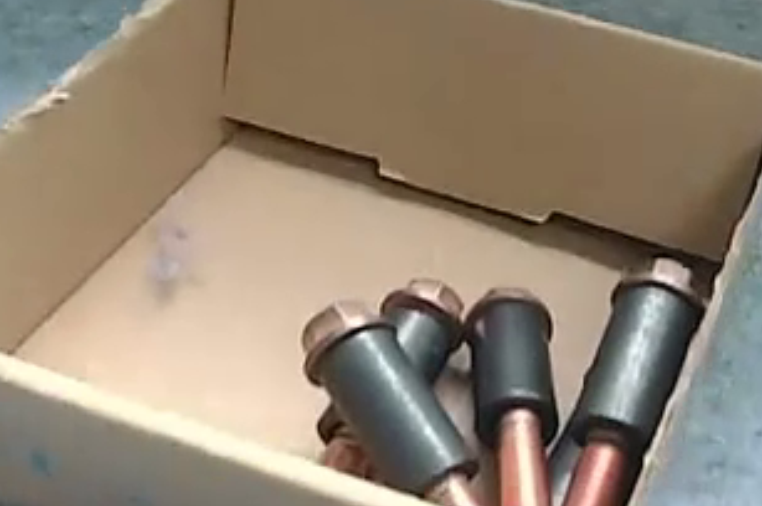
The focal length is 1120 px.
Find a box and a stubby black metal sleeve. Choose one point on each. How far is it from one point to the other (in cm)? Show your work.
Box: at (311, 130), depth ≈ 30.3 cm
Stubby black metal sleeve: at (383, 398), depth ≈ 21.3 cm
Gap across the image ≈ 7.8 cm
Depth gap = 30.3 − 21.3 = 9.0 cm
Total distance = √(gap across the image² + depth gap²) = √(7.8² + 9.0²) = 11.9 cm
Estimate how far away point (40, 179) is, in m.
0.25
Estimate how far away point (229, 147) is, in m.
0.31
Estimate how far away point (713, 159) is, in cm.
27.3
